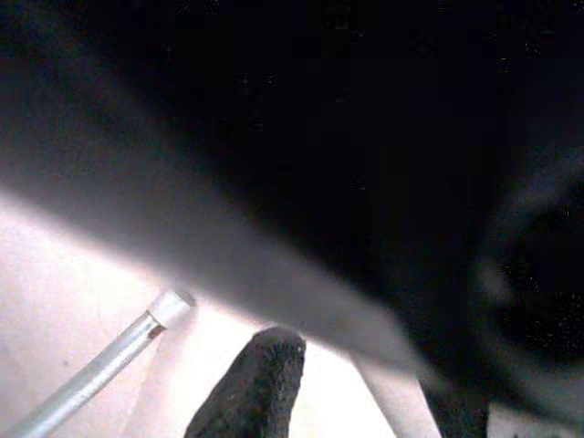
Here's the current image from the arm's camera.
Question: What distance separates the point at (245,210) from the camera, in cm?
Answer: 7.8

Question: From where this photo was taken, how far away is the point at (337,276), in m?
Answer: 0.073

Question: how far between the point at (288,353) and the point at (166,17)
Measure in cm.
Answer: 8.2

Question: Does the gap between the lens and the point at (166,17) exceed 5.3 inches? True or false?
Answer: false

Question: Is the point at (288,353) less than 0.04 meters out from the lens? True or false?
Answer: false

